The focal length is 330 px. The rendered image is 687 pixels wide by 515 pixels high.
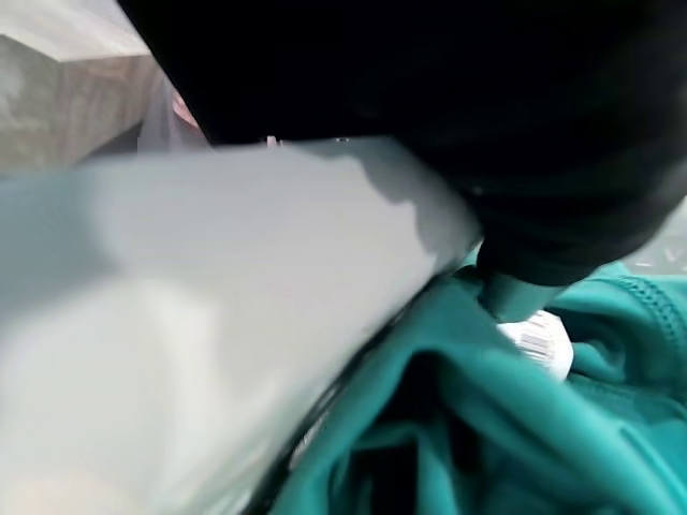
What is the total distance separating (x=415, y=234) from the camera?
0.066 meters

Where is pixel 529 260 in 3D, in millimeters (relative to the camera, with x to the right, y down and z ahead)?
(38, -4, 71)

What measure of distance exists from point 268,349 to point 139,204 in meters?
0.027

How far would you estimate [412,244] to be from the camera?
0.066 m

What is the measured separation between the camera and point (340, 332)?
0.060 meters

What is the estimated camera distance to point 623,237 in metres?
0.064

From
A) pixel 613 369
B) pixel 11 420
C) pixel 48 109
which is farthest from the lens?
pixel 48 109

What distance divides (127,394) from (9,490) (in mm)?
15

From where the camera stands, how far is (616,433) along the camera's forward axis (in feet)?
0.241

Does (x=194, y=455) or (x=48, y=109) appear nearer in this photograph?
(x=194, y=455)

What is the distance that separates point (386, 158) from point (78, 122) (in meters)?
0.476

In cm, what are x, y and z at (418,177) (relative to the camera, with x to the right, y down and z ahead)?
(1.3, -2.0, 6.6)

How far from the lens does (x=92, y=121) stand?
1.388 ft

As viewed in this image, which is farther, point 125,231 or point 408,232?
point 408,232

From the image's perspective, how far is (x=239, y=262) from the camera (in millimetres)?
49

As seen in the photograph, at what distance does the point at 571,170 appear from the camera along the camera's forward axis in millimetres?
52

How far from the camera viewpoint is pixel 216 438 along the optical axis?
48 millimetres

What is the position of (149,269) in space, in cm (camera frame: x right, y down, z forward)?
(-2.6, -0.1, 4.3)

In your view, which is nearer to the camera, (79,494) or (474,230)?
(79,494)

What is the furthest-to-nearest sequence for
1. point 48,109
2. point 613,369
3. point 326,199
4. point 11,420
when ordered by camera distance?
point 48,109 > point 613,369 > point 326,199 > point 11,420

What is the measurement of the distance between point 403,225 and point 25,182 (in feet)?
0.177
